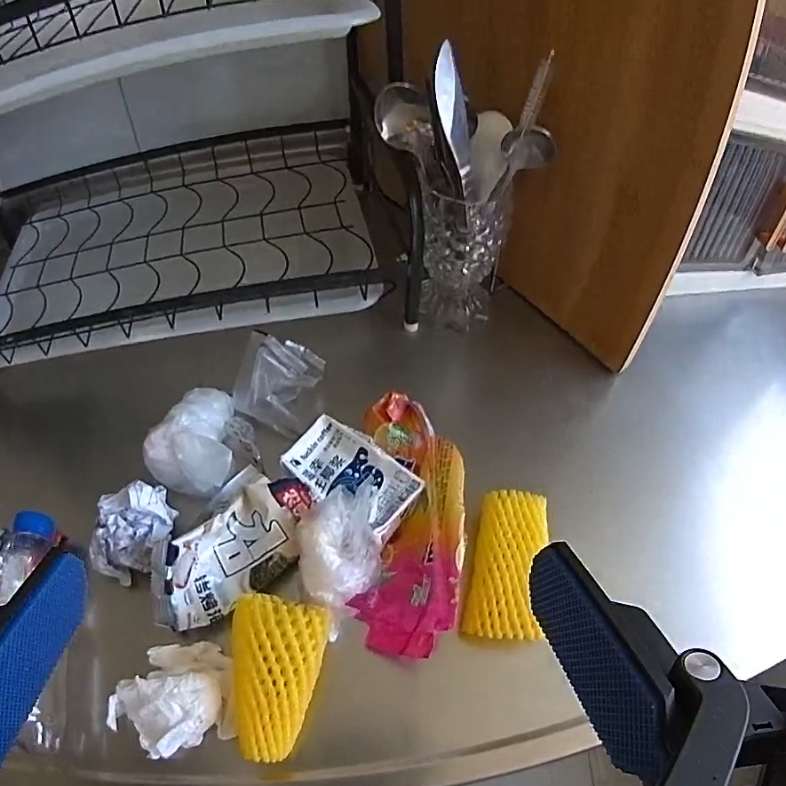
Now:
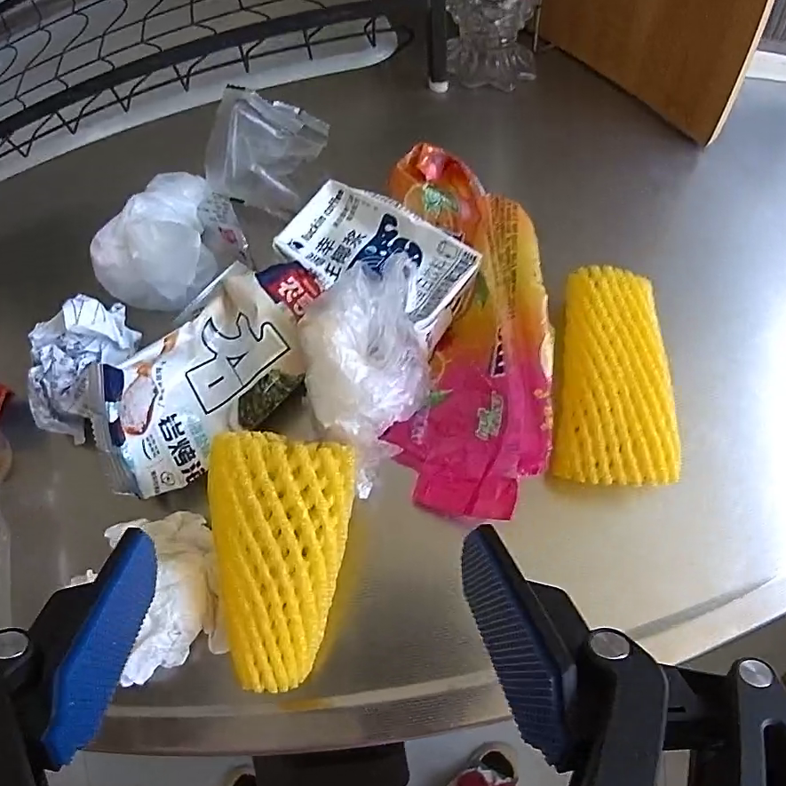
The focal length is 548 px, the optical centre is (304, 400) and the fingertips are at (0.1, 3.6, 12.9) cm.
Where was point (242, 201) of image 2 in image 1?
[258, 419]
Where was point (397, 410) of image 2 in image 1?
[358, 587]
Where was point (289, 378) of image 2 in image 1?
[286, 559]
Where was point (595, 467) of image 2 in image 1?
[490, 627]
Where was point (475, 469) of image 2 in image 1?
[408, 625]
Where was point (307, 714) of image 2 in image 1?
[282, 784]
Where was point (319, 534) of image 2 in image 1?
[304, 661]
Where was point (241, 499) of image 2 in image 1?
[254, 636]
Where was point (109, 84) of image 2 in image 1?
[162, 308]
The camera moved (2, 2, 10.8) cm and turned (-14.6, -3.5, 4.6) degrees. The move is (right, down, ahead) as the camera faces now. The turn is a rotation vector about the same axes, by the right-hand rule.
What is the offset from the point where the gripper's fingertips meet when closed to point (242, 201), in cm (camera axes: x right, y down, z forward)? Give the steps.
Same point in image 1: (258, 419)
Lens distortion: too large to triangulate
Depth by eye ≈ 26.7 cm
Right of the camera ≈ -3.1 cm
Down from the camera ≈ -10.2 cm
Offset = (right, down, depth) - fingertips = (-3.1, -10.2, 26.7) - (0.1, 3.6, 12.9) = (-3.2, -13.8, 13.8) cm
If I closed now, would that point be between the fingertips? no
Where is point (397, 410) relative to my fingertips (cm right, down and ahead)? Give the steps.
Same point in image 1: (358, 587)
Lens distortion: too large to triangulate
Depth by eye ≈ 19.3 cm
Right of the camera = (x - centre x) * depth / focal length = (397 - 304) * 19.3 / 548 = 3.3 cm
Down from the camera = (y - centre y) * depth / focal length = (410 - 400) * 19.3 / 548 = 0.4 cm
Offset = (right, down, depth) - fingertips = (3.3, 0.4, 19.3) - (0.1, 3.6, 12.9) = (3.2, -3.2, 6.4) cm
If I closed now, would that point be between the fingertips? no
